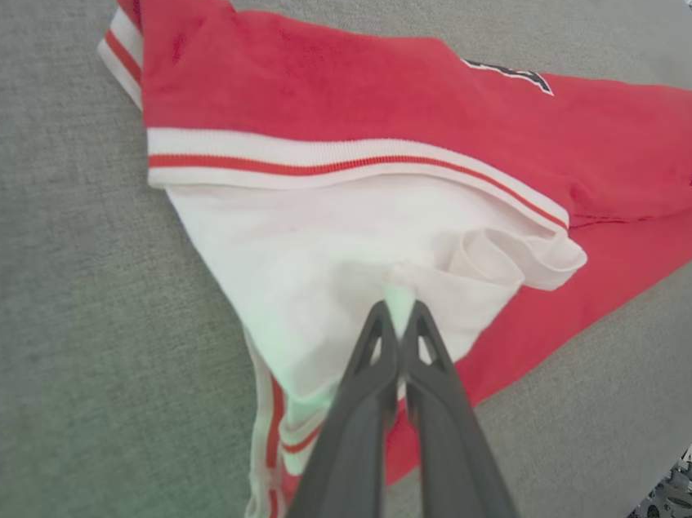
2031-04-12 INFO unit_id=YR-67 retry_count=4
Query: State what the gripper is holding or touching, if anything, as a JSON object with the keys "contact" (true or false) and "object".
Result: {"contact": true, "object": "white part of the red and white garment"}
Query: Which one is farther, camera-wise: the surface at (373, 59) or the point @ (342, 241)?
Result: the surface at (373, 59)
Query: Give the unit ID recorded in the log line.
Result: YR-67
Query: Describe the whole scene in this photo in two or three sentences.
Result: A crumpled red and white garment with striped ribbed edges lies on a grey surface. Two dark gripper fingers reach in from the bottom of the view, with their tips together at a fold of the white fabric. Part of a black and white patterned item shows at the lower right edge.
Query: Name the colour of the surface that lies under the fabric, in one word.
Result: Grey
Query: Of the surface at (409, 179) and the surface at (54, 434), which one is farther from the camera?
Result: the surface at (409, 179)
